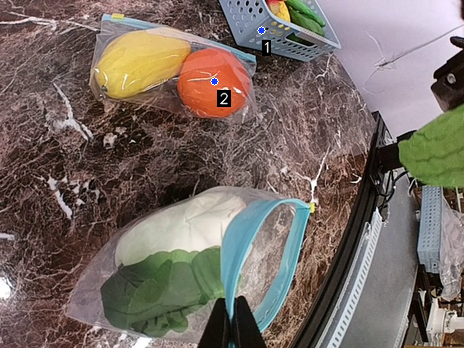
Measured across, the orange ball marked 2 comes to 7.1 cm.
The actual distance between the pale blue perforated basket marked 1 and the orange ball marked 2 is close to 16.1 cm.
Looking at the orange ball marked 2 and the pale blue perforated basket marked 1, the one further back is the pale blue perforated basket.
